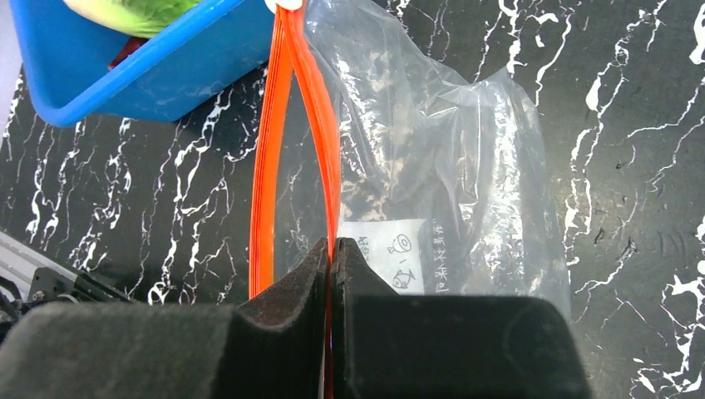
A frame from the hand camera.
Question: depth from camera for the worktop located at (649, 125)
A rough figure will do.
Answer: The worktop located at (649, 125) has a depth from the camera of 28cm.

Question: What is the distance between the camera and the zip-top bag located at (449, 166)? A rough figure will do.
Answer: Judging by eye, the zip-top bag located at (449, 166) is 32cm from the camera.

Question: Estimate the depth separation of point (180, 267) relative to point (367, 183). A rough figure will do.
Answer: Relative to point (367, 183), point (180, 267) is further back by 7cm.

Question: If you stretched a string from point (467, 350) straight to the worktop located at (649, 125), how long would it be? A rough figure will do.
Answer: As the crow flies, point (467, 350) to the worktop located at (649, 125) is 34cm.

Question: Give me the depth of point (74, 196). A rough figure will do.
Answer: Point (74, 196) sits 49cm from the camera.

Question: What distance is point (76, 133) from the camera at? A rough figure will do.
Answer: Measured from the camera, point (76, 133) is 50cm away.

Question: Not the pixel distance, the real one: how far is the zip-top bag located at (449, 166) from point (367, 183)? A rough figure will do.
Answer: The estimated distance from point (367, 183) to the zip-top bag located at (449, 166) is 8cm.

